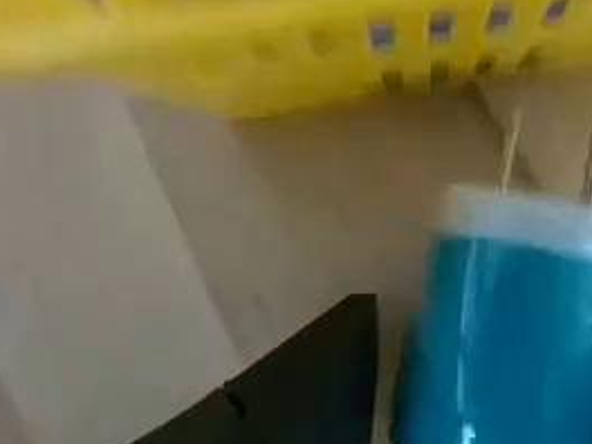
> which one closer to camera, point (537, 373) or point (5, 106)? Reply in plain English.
Of point (5, 106) and point (537, 373), the one nearer the lens is point (537, 373).
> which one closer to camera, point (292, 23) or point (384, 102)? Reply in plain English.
Of point (384, 102) and point (292, 23), the one nearer the lens is point (292, 23).
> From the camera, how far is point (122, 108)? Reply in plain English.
Point (122, 108) sits 13.4 centimetres from the camera.
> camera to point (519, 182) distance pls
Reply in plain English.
The camera is separated from point (519, 182) by 11.6 centimetres.
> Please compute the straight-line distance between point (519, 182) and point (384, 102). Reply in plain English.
The 3D distance between point (519, 182) and point (384, 102) comes to 2.7 centimetres.
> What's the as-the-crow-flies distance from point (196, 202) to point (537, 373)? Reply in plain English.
Taking depth into account, point (196, 202) and point (537, 373) are 6.6 centimetres apart.
